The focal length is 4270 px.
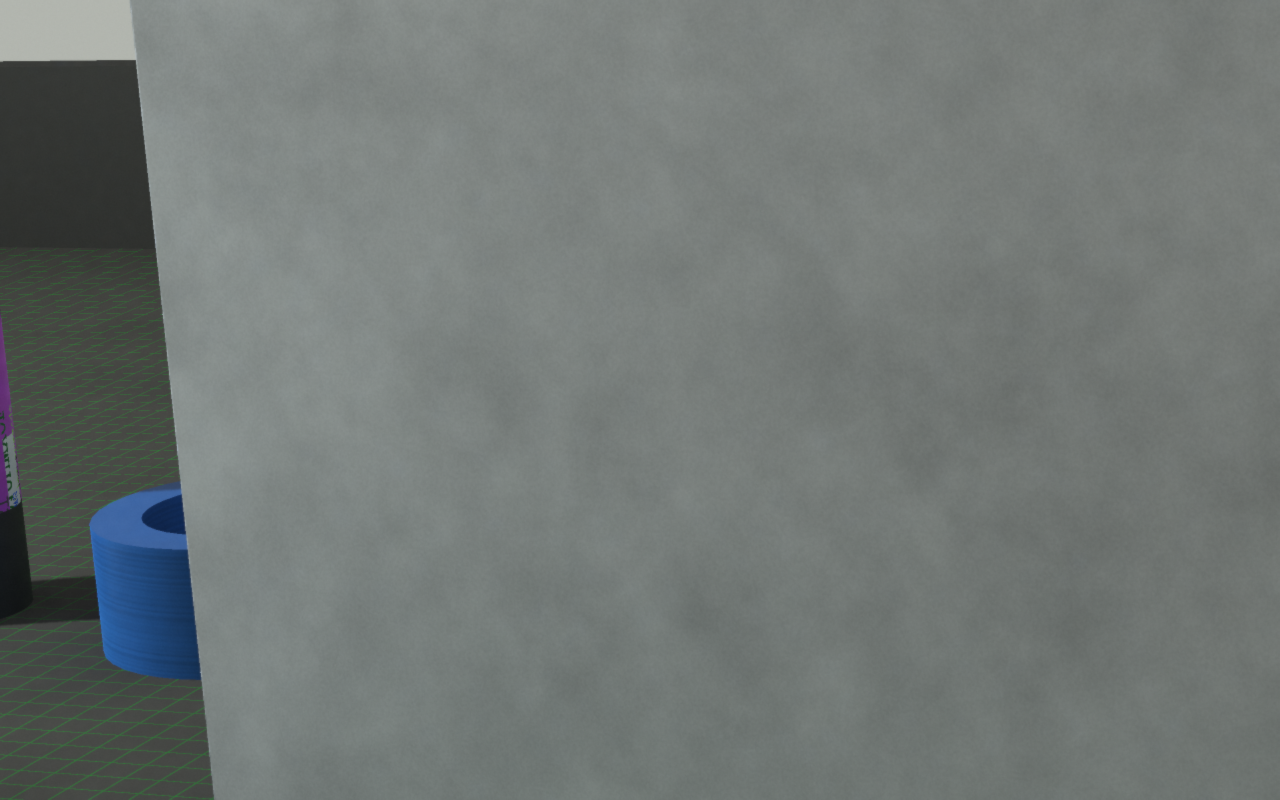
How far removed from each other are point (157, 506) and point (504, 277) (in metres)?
0.436

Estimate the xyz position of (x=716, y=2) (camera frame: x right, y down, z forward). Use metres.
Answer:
(0.020, -0.103, 1.106)

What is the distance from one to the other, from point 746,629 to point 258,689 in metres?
0.181

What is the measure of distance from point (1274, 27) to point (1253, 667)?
0.161 metres

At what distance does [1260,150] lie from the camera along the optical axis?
102.3cm

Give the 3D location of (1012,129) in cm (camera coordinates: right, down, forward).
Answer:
(9.3, -6.7, 106.2)

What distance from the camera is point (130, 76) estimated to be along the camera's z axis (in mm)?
2321

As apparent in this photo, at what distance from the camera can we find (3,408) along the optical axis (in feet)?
5.287

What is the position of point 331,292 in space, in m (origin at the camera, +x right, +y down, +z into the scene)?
(-0.087, -0.030, 1.205)

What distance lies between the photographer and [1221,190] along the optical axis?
3.385 feet

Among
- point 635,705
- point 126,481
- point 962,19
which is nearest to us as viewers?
point 962,19

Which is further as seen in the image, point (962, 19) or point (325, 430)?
point (325, 430)

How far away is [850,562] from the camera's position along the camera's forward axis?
1.122 meters

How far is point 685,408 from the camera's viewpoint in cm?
114.2

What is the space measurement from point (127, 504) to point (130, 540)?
0.054m

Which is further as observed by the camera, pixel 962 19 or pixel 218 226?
pixel 218 226

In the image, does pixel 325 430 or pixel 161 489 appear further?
pixel 161 489

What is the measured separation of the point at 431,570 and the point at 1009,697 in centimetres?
18.9

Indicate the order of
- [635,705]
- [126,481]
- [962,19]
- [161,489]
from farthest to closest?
[126,481], [161,489], [635,705], [962,19]

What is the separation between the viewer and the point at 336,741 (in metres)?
1.244

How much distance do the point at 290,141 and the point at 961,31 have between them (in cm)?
22.6

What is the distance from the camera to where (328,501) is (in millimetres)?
1224

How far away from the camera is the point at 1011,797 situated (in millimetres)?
1109
